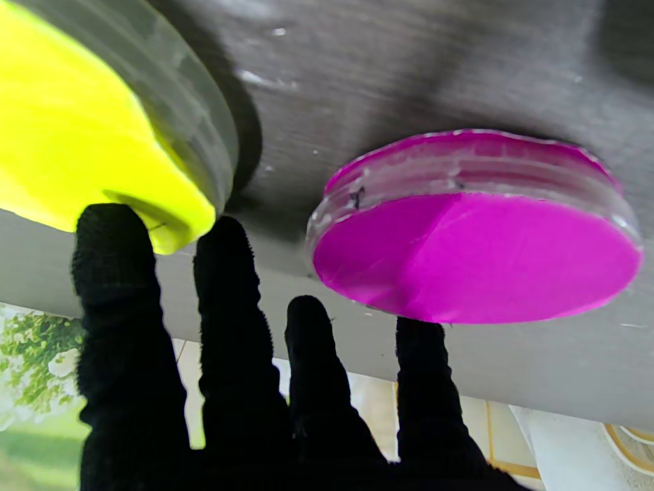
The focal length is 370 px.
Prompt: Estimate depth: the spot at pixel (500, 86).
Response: about 7.0 cm

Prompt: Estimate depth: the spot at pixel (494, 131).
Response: about 8.0 cm

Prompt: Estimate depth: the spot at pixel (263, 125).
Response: about 8.8 cm

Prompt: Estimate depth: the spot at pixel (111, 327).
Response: about 8.2 cm

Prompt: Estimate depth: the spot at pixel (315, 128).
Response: about 8.7 cm

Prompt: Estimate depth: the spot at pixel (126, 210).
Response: about 8.9 cm

